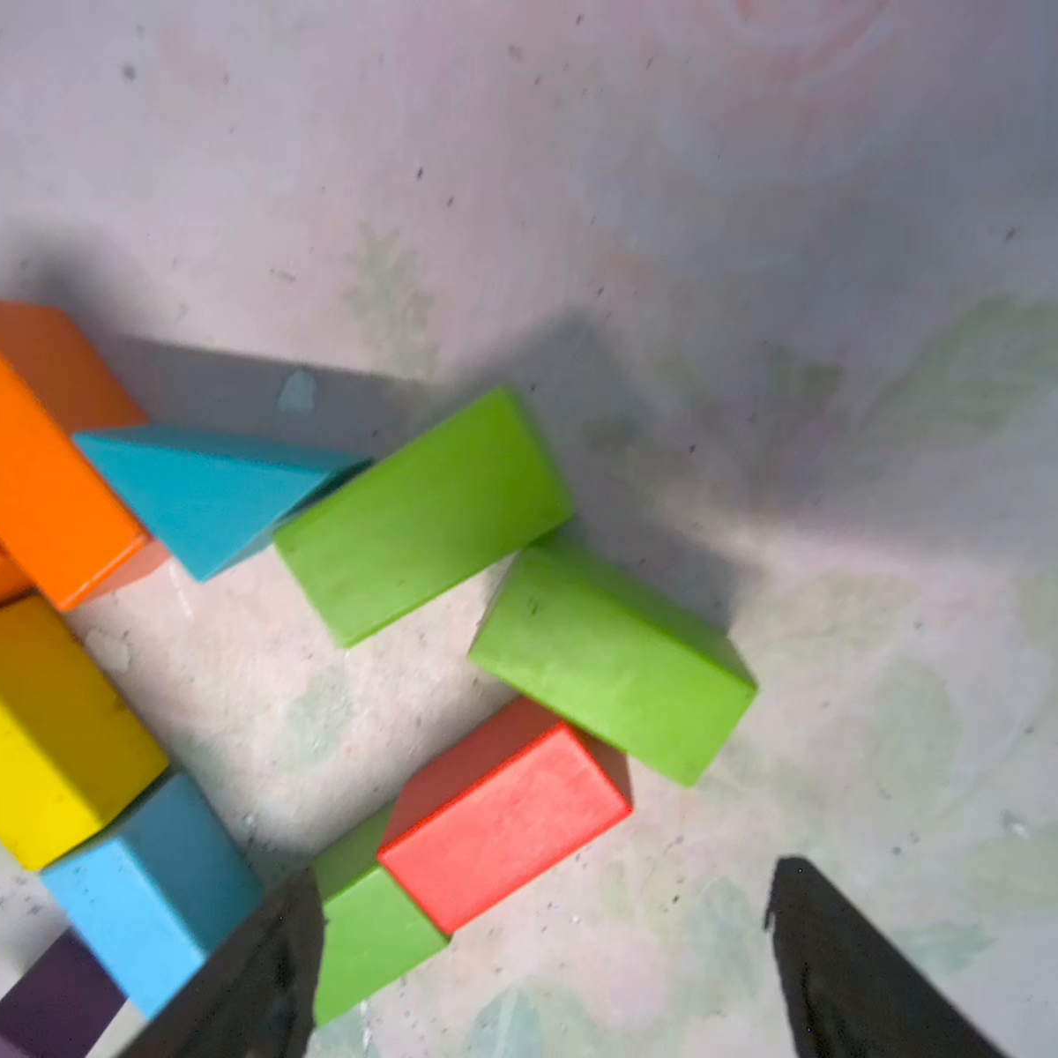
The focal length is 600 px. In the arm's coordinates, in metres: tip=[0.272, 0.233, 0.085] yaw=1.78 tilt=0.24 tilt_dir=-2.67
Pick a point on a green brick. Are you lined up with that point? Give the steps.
Green brick: at (422, 514)
Spot straight below the gripper: (545, 723)
Error right in the image ~ -0.027 m
Error up in the image ~ 0.047 m
Image right, in the arm's axes = (cos(yaw), sin(yaw)) = (cos(1.78), sin(1.78)) = (-0.208, 0.978)
Image up, in the arm's axes = (-sin(yaw), cos(yaw)) = (-0.978, -0.208)
Move = error right * image right + error up * image up = -0.027 * (-0.208, 0.978) + 0.047 * (-0.978, -0.208) = (-0.040, -0.036) m
Target = tip + move = (0.272, 0.233) + (-0.040, -0.036) = (0.232, 0.197) m
Distance to move = sqrt((-0.040)**2 + (-0.036)**2) = 0.054 m
Lined up (within 0.02 m)? 0.054 >= 0.02, so no
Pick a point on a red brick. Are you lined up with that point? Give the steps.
Red brick: at (504, 815)
Spot straight below the gripper: (545, 723)
Error right in the image ~ -0.010 m
Error up in the image ~ -0.023 m
Image right, in the arm's axes = (cos(yaw), sin(yaw)) = (cos(1.78), sin(1.78)) = (-0.208, 0.978)
Image up, in the arm's axes = (-sin(yaw), cos(yaw)) = (-0.978, -0.208)
Move = error right * image right + error up * image up = -0.010 * (-0.208, 0.978) + (-0.023) * (-0.978, -0.208) = (0.025, -0.005) m
Target = tip + move = (0.272, 0.233) + (0.025, -0.005) = (0.297, 0.228) m
Distance to move = sqrt(0.025**2 + (-0.005)**2) = 0.025 m
Lined up (within 0.02 m)? 0.025 >= 0.02, so no
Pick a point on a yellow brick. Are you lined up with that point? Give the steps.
Yellow brick: at (18, 732)
Spot straight below the gripper: (545, 723)
Error right in the image ~ -0.131 m
Error up in the image ~ -0.007 m
Image right, in the arm's axes = (cos(yaw), sin(yaw)) = (cos(1.78), sin(1.78)) = (-0.208, 0.978)
Image up, in the arm's axes = (-sin(yaw), cos(yaw)) = (-0.978, -0.208)
Move = error right * image right + error up * image up = -0.131 * (-0.208, 0.978) + (-0.007) * (-0.978, -0.208) = (0.034, -0.127) m
Target = tip + move = (0.272, 0.233) + (0.034, -0.127) = (0.306, 0.106) m
Distance to move = sqrt(0.034**2 + (-0.127)**2) = 0.131 m
Lined up (within 0.02 m)? 0.131 >= 0.02, so no
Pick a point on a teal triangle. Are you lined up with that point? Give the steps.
Teal triangle: at (212, 495)
Spot straight below the gripper: (545, 723)
Error right in the image ~ -0.072 m
Error up in the image ~ 0.049 m
Image right, in the arm's axes = (cos(yaw), sin(yaw)) = (cos(1.78), sin(1.78)) = (-0.208, 0.978)
Image up, in the arm's axes = (-sin(yaw), cos(yaw)) = (-0.978, -0.208)
Move = error right * image right + error up * image up = -0.072 * (-0.208, 0.978) + 0.049 * (-0.978, -0.208) = (-0.033, -0.081) m
Target = tip + move = (0.272, 0.233) + (-0.033, -0.081) = (0.239, 0.152) m
Distance to move = sqrt((-0.033)**2 + (-0.081)**2) = 0.087 m
Lined up (within 0.02 m)? 0.087 >= 0.02, so no
